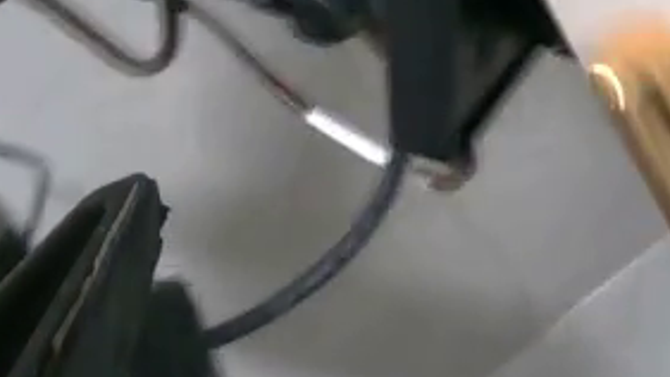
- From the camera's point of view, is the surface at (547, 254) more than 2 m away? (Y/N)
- N
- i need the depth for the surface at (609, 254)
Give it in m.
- about 0.859 m
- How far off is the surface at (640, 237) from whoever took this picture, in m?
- about 0.855 m
